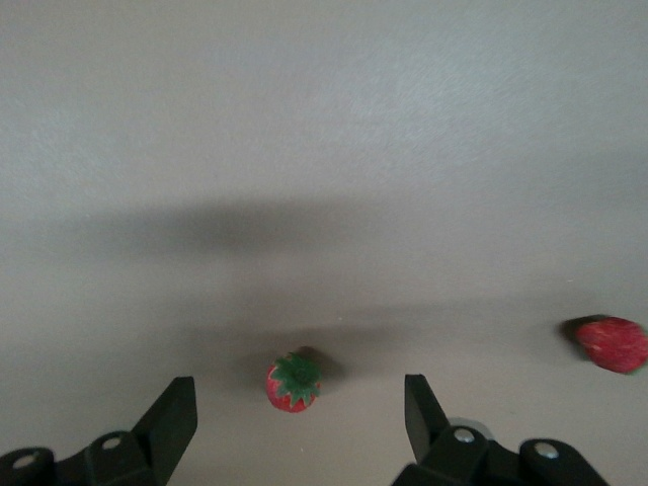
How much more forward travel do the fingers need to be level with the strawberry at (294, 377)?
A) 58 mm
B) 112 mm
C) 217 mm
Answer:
A) 58 mm
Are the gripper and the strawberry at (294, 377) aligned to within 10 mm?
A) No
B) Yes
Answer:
A) No
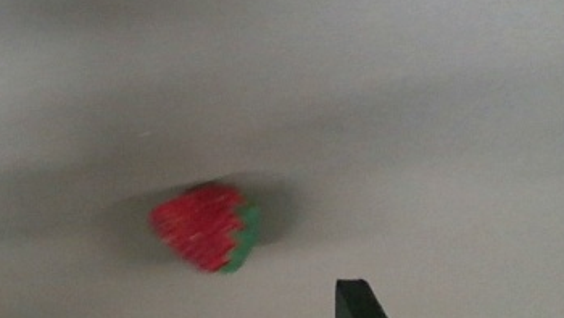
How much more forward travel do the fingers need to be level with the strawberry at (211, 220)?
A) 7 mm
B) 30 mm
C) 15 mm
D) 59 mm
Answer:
D) 59 mm
